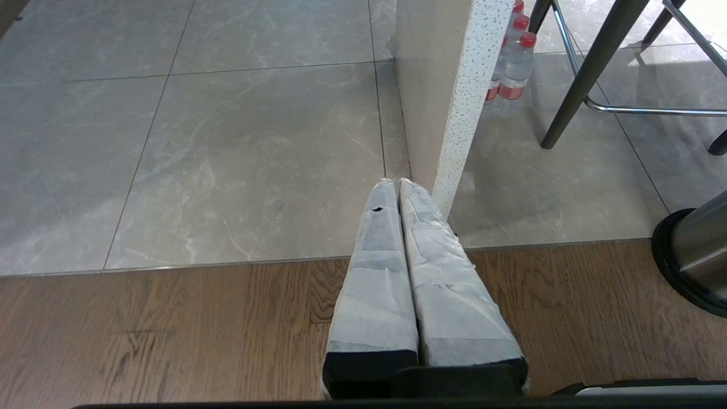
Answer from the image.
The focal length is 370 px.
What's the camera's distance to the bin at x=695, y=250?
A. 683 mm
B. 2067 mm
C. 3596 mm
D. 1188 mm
A
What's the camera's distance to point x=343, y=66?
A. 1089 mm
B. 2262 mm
A
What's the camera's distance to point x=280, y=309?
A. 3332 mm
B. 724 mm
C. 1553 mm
B
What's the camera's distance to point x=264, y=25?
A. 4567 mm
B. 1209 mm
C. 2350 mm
B
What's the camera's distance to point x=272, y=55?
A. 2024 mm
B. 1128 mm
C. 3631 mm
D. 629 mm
B
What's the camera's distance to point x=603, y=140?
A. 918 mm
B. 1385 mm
A
